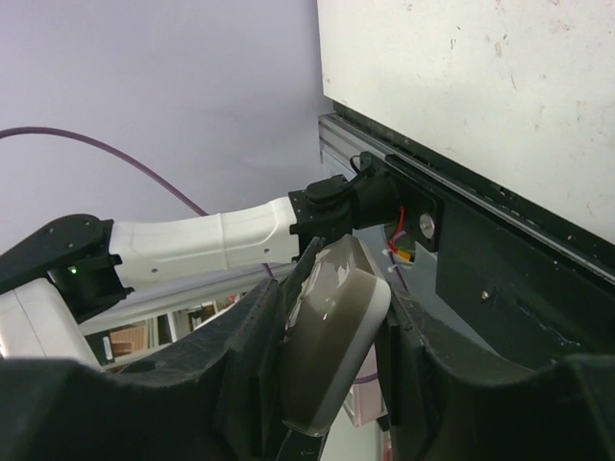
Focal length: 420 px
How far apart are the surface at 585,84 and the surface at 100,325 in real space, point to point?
About 75.5 centimetres
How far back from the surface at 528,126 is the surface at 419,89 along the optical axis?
About 13.4 centimetres
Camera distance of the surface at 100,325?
About 72.9 centimetres
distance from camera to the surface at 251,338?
About 9.0 centimetres
